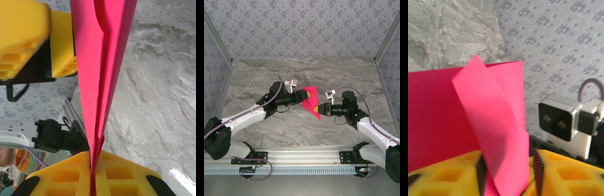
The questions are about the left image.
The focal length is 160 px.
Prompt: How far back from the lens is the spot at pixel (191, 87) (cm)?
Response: I'd estimate 24.8 centimeters.

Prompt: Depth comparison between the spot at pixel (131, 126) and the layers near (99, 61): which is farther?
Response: The spot at pixel (131, 126).

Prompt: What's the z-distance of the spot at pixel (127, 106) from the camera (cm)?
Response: 36.6 centimeters or so.

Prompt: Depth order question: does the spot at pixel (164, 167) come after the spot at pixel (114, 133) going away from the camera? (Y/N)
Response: N

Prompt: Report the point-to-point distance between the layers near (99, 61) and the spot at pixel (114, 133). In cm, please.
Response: Approximately 34.1 centimeters.

